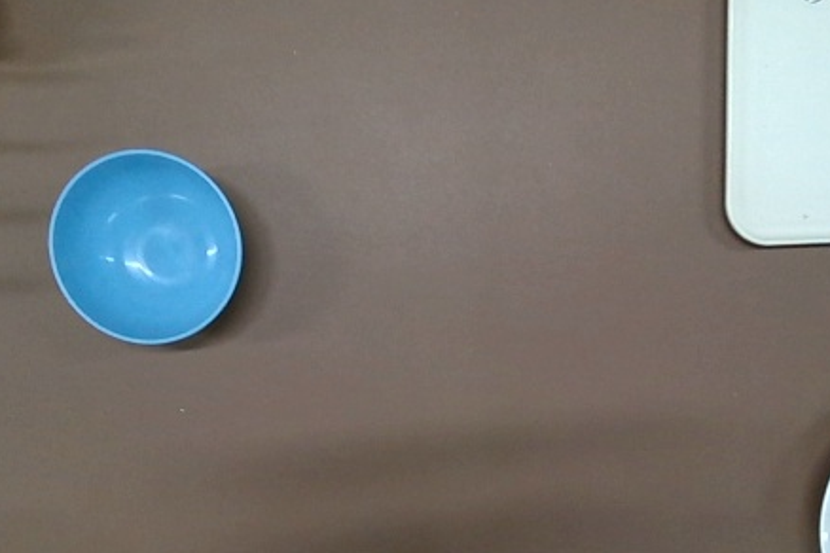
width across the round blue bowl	13.1 centimeters.
